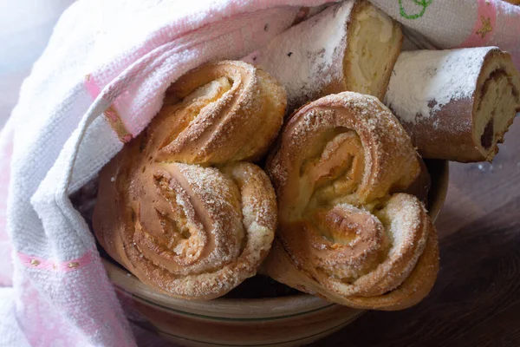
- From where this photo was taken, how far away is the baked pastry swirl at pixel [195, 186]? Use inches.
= 15.0
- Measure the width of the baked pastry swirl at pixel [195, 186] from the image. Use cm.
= 8.1
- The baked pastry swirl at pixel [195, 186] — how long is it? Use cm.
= 11.5
